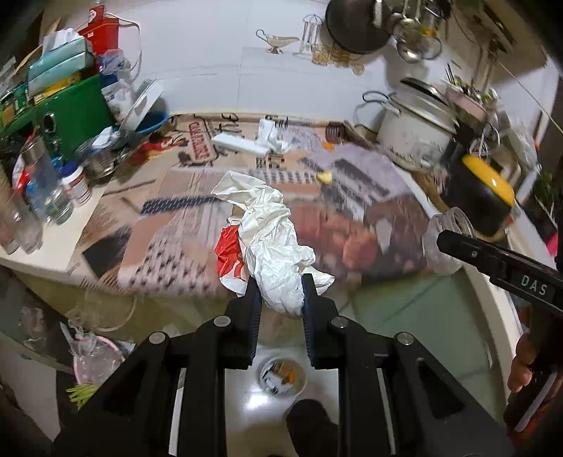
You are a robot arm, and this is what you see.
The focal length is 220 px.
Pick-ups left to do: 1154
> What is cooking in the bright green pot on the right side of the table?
The pot on the right is white, not bright green, and its lid hides whatever is inside.
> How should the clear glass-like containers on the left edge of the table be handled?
Grip them gently around the body and keep them upright, since they could break or tip over.
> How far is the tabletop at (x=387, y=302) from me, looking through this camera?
roughly 511 millimeters
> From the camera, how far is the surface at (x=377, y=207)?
roughly 428 millimeters
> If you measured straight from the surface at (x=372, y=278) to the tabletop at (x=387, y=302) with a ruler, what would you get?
roughly 269 millimeters
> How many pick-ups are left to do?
1154 pick-ups
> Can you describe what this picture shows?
A black gripper reaches over a cluttered kitchen table with a printed cover, with a crumpled white item at its fingertips and pots, jars and utensils around the sides.
